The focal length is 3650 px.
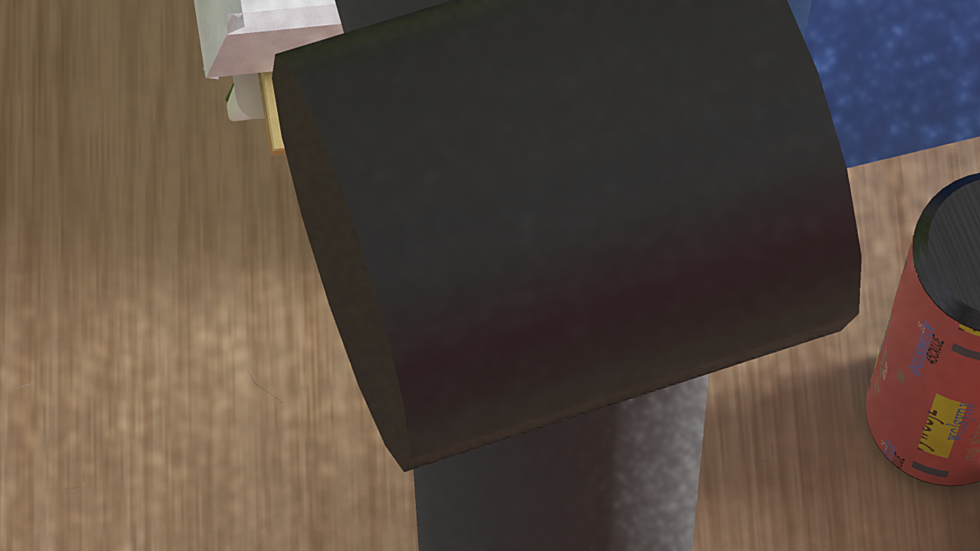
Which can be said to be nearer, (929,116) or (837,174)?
(837,174)

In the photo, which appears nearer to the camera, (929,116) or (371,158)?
(371,158)

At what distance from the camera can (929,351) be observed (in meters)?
1.10

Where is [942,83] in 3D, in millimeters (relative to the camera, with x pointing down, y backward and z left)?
(-63, -1190, -148)

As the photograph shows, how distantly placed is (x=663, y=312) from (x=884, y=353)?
0.52 meters

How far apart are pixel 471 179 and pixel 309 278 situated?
59.4cm

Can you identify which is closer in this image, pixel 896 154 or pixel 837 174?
pixel 837 174

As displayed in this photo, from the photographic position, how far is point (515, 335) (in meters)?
0.63

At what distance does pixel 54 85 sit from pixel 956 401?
0.33 metres

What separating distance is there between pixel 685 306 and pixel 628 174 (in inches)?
1.04

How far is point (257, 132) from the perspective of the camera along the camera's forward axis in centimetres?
123.4

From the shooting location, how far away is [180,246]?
1.22 meters

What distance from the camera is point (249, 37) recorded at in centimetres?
98.9

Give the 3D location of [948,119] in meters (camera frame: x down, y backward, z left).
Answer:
(-0.052, -1.218, -0.153)

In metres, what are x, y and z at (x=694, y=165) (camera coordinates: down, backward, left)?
(-0.019, -0.627, -0.035)

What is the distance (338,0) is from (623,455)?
0.11m

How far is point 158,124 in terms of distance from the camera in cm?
123.4

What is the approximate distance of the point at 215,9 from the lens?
3.265 ft

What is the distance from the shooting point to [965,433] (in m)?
1.14

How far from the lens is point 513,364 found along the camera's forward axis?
2.066 feet

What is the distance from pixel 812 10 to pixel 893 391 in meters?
0.12
